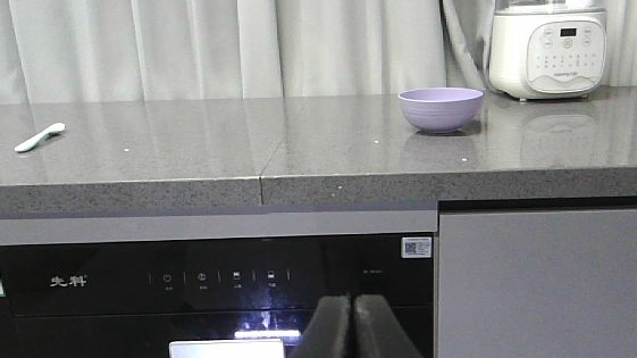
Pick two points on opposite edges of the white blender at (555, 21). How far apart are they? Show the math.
Real size: about 20.6 cm
Endpoints: (494, 21), (604, 21)
Size in the image = 604 - 494 = 110 px
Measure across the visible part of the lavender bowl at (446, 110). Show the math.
Real size: about 11.9 cm
Endpoints: (402, 110), (479, 110)
Size in the image = 479 - 402 = 77 px
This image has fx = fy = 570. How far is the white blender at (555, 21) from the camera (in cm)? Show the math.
Depth = focal length * real size / size in the image = 570 * 20.6 / 110 = 106.7 cm
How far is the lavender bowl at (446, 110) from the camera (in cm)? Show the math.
Depth = focal length * real size / size in the image = 570 * 11.9 / 77 = 88.1 cm
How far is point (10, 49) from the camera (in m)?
1.321
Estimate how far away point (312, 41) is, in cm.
130.6
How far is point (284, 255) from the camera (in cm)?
77.2
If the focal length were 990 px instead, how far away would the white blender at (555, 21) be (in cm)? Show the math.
Depth = focal length * real size / size in the image = 990 * 20.6 / 110 = 185.4 cm
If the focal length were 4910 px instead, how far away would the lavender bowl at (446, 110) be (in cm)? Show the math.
Depth = focal length * real size / size in the image = 4910 * 11.9 / 77 = 758.8 cm
